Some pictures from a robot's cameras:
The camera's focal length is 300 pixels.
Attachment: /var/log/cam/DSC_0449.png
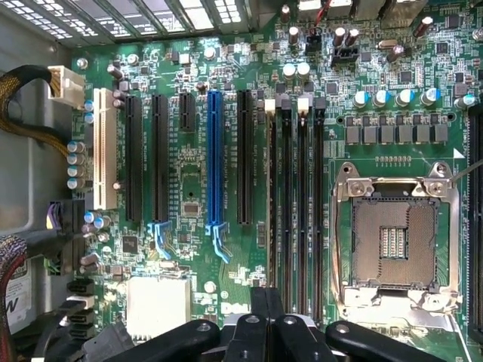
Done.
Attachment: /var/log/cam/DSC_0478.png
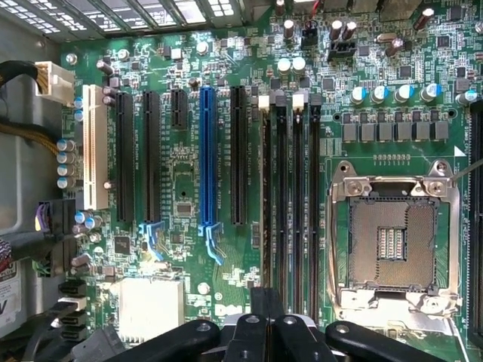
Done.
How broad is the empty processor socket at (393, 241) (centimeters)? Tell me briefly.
4.8 cm or so.
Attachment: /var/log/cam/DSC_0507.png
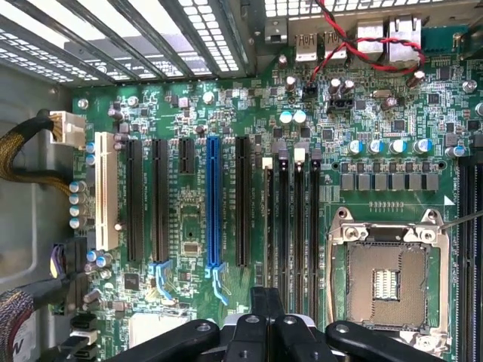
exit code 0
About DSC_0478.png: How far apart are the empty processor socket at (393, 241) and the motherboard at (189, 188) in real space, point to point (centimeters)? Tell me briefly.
They're about 13.7 cm apart.
